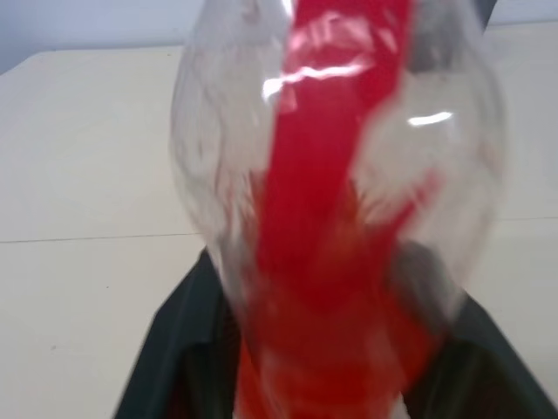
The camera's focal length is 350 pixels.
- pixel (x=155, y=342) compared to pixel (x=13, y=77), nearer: Pixel (x=155, y=342).
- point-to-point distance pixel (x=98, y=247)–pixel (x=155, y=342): 15.5 centimetres.
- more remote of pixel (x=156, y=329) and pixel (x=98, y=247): Pixel (x=98, y=247).
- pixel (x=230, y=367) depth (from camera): 6.9 centimetres.
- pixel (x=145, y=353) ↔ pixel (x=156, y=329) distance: 0.4 centimetres.
